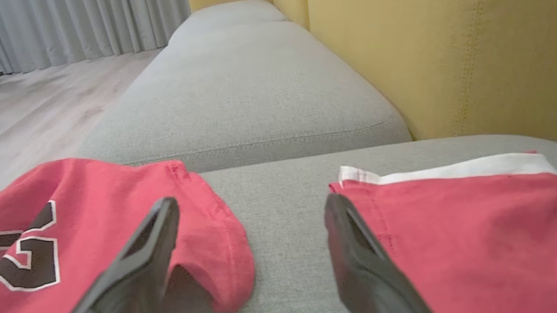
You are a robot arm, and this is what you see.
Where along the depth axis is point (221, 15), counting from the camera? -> 74.5 inches
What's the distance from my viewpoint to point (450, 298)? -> 6.8 inches
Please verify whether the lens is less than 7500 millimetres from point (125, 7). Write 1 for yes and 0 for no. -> 1
